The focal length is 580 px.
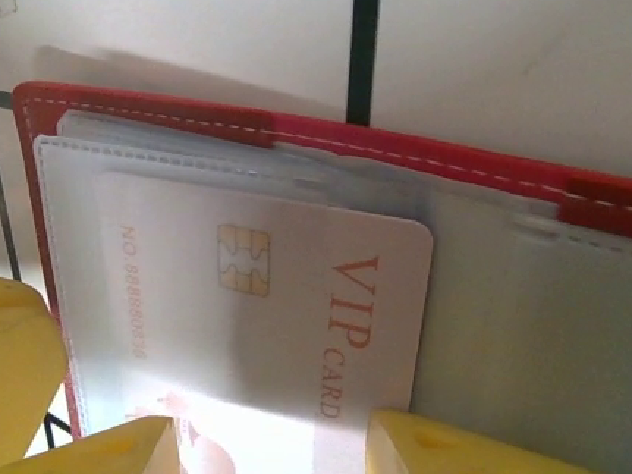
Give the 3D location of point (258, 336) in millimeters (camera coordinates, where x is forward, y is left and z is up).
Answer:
(99, 10, -17)

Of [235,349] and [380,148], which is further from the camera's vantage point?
[235,349]

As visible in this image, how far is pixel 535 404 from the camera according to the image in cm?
8.2

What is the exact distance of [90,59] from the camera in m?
0.108

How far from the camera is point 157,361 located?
0.372 feet

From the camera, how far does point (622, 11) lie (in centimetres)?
6.5

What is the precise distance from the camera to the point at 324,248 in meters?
0.086

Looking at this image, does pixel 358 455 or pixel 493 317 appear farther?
pixel 358 455

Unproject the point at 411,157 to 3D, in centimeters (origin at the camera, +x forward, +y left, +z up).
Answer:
(8.0, -1.3, 1.1)

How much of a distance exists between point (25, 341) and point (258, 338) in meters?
0.044

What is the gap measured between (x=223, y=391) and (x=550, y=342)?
5.9 cm

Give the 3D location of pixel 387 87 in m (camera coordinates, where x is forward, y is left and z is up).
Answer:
(0.081, -0.010, 0.021)

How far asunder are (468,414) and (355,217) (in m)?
0.034

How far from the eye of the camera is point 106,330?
0.384 feet

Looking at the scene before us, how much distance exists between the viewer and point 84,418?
0.135 meters

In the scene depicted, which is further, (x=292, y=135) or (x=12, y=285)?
(x=12, y=285)

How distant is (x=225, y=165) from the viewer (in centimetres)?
8.9

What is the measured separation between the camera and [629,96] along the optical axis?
0.222 ft

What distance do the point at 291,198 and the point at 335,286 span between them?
1.5 centimetres

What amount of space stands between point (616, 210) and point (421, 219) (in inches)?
0.90

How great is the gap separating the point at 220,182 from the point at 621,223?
2.13 inches
